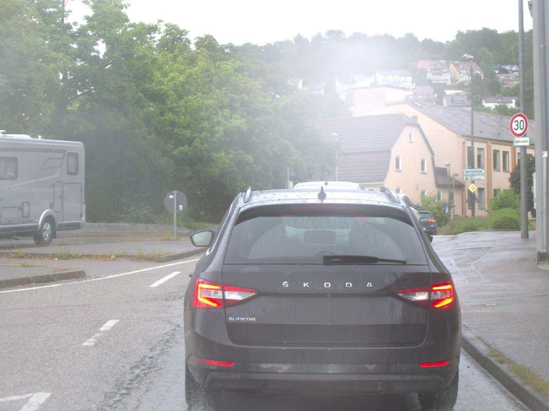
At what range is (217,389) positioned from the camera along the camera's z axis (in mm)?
6810

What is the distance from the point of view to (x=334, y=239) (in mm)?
6772

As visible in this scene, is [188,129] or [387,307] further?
[188,129]

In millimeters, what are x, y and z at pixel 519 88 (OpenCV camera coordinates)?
(6074, -2896, 30087)

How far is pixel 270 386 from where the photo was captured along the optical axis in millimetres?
6732

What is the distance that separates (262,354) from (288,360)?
0.50 ft

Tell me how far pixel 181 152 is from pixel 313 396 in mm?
40488

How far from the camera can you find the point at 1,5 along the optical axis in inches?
1276

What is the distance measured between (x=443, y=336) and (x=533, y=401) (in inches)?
74.9

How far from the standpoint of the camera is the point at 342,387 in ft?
22.0

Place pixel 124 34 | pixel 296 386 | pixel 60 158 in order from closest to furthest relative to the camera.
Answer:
pixel 296 386 → pixel 60 158 → pixel 124 34

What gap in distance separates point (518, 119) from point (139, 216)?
17848mm

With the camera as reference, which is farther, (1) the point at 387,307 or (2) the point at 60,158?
(2) the point at 60,158

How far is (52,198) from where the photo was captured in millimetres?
29389

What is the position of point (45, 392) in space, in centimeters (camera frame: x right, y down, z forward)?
(-166, 134, 877)

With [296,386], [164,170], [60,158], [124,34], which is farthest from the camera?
[164,170]

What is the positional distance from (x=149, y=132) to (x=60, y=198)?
15.7 m

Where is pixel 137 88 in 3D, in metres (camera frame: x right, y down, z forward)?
(-5.06, -4.31, 44.88)

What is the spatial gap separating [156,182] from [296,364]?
125 ft

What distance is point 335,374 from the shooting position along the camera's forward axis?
6.79m

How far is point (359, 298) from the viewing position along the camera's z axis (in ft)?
22.1

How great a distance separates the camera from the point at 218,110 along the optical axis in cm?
4785
